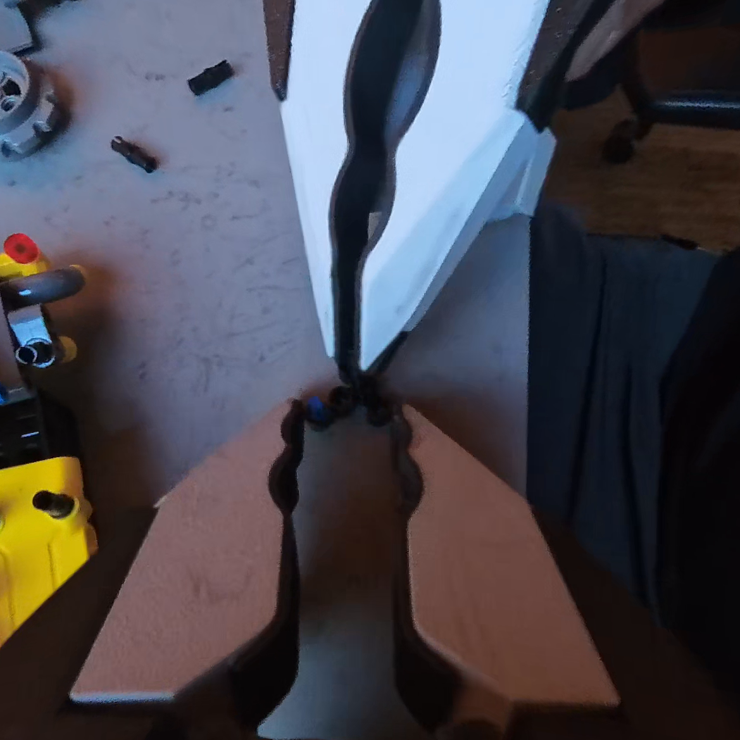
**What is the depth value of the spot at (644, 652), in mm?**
Maybe 65 mm.

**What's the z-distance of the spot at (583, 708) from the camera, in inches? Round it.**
It's 2 in away.

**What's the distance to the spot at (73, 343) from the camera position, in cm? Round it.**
I'd estimate 14 cm.

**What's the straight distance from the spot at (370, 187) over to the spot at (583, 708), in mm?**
~121 mm

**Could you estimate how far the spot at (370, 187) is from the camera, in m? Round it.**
It's roughly 0.14 m from the lens.

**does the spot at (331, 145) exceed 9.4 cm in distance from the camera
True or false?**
True

